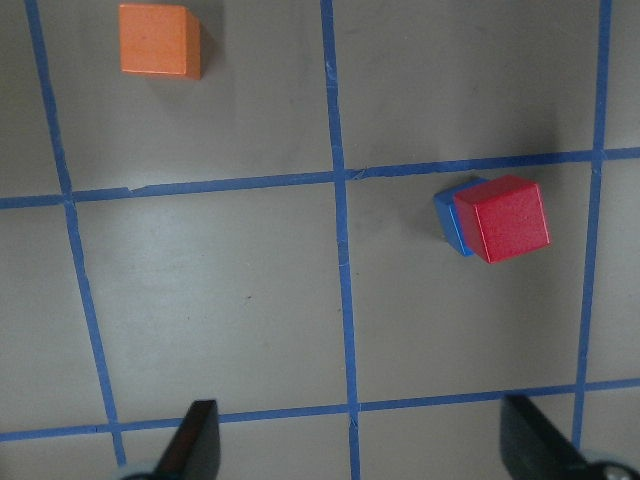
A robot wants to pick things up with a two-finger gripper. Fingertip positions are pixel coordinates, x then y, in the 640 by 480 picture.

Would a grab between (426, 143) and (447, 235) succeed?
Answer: No

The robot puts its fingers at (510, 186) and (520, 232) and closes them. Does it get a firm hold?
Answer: No

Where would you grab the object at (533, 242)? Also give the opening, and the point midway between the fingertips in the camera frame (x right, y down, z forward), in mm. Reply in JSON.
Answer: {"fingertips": [[471, 170], [513, 262]], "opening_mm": 84, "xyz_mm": [133, -18, 364]}

